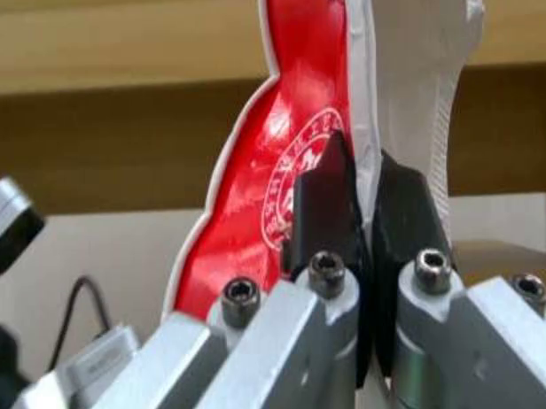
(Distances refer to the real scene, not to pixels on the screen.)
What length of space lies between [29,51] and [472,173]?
70.5 centimetres

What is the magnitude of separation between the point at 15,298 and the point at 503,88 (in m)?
1.23

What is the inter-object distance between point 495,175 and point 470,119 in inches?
3.62

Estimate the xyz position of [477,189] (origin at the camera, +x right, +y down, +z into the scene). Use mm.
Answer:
(376, -21, 751)

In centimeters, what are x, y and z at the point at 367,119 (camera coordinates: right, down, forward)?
(2.7, -1.8, 11.6)

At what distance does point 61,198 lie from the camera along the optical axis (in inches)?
34.39

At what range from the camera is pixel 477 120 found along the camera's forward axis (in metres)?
0.76

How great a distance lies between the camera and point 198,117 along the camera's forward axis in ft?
2.67

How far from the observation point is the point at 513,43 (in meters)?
0.44

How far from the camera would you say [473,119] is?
2.479 ft

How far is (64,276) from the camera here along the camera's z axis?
1.17 m

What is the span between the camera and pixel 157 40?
497mm

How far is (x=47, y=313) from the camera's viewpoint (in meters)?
1.17

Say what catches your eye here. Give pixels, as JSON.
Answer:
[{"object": "red paper cup", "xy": [303, 111]}]

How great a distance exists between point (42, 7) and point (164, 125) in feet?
1.08
